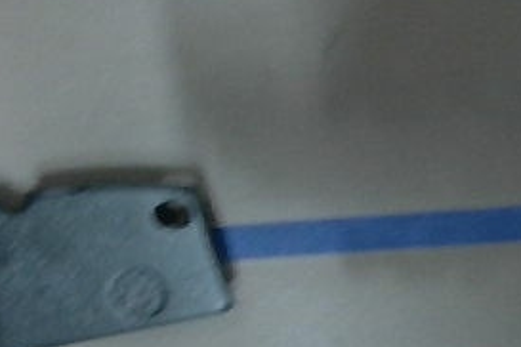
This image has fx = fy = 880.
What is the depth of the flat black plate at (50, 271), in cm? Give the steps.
Physical span: about 4.1 cm
Edges: (28, 191), (60, 346)
Apparent span = sqrt((60 - 28)^2 + (346 - 191)^2) = 158 px
Depth = focal length * physical span / apparent span = 880 * 4.1 / 158 = 22.8 cm
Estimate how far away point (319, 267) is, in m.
0.229
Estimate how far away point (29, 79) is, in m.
0.215
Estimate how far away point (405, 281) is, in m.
0.230
